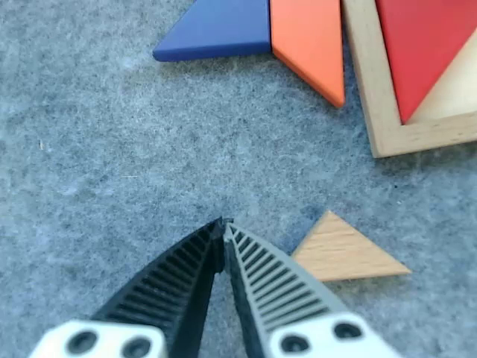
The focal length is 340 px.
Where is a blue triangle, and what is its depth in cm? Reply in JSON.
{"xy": [220, 33], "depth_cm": 12.5}
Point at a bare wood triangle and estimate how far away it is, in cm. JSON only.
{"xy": [343, 250], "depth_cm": 11.5}
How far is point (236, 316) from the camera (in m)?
0.124
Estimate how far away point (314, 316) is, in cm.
8.0
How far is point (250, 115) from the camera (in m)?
0.129
